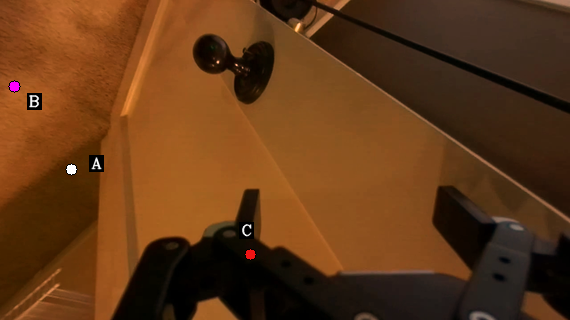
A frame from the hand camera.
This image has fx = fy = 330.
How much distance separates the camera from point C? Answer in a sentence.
The range from the camera to point C is 0.10 m.
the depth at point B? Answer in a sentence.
The estimated depth of point B from the camera is 1.08 m.
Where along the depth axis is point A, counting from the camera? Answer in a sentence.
The scene depth at point A is 1.32 m.
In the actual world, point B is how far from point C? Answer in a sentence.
Point C lies at a distance from point B of about 1.35 m.
